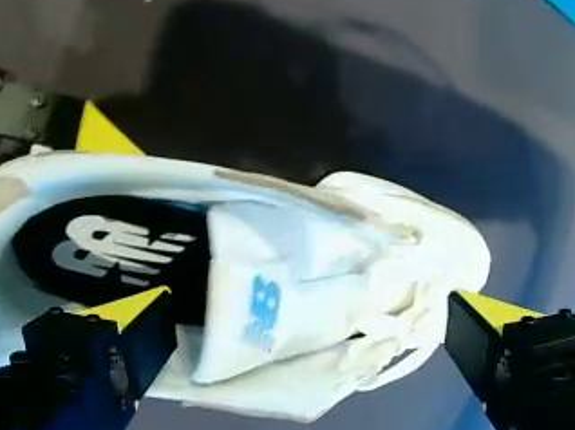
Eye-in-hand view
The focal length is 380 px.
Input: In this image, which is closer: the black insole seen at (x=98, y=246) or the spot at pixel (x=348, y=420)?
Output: The black insole seen at (x=98, y=246)
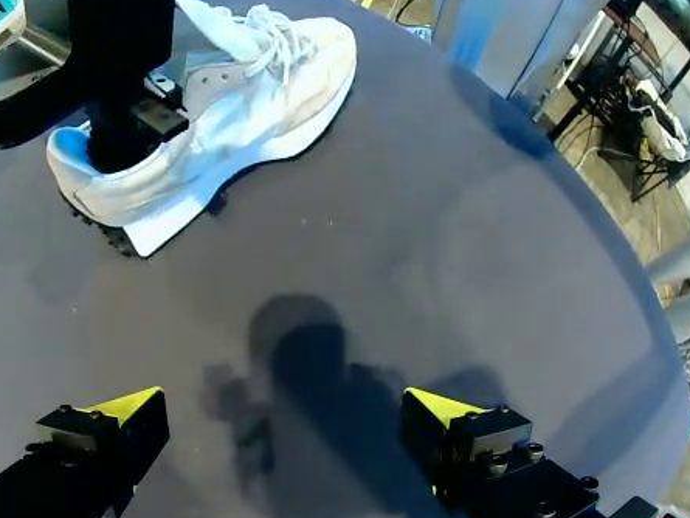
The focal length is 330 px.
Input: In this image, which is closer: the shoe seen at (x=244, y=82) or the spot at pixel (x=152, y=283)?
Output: The shoe seen at (x=244, y=82)
